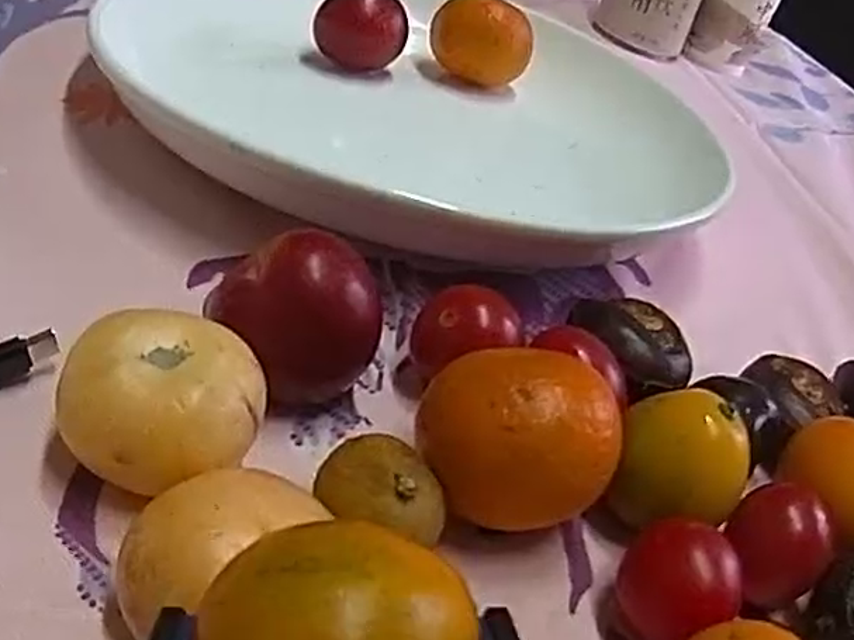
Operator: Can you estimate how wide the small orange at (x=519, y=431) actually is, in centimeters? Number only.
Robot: 4.5
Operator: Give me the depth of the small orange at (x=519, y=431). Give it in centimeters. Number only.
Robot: 17.5
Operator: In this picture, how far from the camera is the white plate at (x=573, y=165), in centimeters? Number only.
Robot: 33.6
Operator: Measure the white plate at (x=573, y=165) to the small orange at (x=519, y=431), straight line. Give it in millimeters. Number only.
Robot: 203
